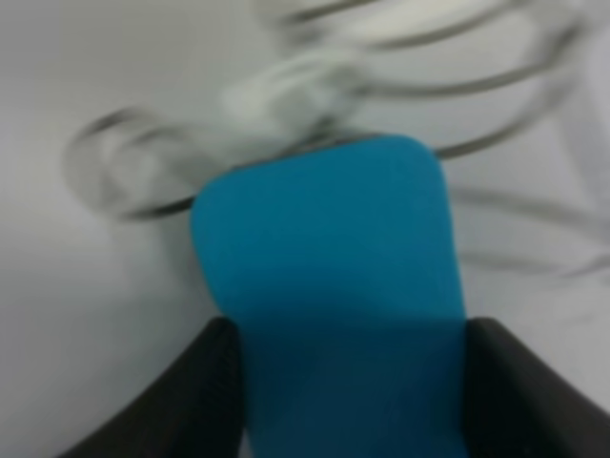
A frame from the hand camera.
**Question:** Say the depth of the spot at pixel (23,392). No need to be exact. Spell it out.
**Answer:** One hundred fourteen millimetres.

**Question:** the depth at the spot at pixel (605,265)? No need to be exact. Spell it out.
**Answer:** One hundred eleven millimetres.

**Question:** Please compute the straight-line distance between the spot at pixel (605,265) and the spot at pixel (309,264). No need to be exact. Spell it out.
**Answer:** Fifty-six millimetres.

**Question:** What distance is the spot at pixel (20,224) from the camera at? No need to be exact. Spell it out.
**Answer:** One hundred thirteen millimetres.

